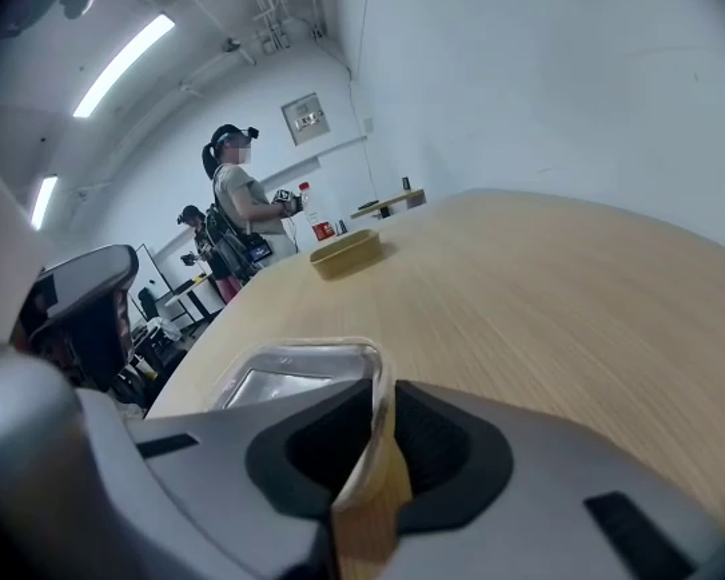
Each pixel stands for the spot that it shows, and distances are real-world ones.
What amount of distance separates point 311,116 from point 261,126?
2.246 feet

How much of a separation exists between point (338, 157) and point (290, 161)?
64.7cm

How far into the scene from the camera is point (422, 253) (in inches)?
14.86

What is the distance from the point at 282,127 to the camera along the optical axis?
210.2 cm

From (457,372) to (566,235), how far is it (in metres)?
0.315

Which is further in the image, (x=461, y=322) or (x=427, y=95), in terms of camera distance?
(x=427, y=95)

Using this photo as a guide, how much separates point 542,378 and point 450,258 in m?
0.241

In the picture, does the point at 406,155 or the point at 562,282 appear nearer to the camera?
the point at 562,282

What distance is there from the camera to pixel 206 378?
0.278m

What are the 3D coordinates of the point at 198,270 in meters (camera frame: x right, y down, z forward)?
(-2.787, -0.286, 2.955)

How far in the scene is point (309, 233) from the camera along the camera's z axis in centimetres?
293.1

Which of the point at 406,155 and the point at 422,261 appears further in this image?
the point at 406,155

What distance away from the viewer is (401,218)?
70.6 centimetres

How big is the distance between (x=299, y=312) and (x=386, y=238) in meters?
0.317

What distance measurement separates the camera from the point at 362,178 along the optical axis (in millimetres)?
2567

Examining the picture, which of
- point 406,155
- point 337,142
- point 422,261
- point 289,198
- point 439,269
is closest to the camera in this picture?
point 439,269

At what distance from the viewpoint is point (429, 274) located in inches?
11.87

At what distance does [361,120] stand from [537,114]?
8.244 feet

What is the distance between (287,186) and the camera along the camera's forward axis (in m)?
2.545

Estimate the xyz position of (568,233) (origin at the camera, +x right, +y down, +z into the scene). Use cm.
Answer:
(34.9, -9.3, 23.6)

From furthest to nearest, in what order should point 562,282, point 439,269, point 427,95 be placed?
point 427,95, point 439,269, point 562,282

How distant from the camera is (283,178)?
2476 millimetres

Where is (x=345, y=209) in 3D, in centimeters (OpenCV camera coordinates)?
(-26.4, -115.9, 277.6)
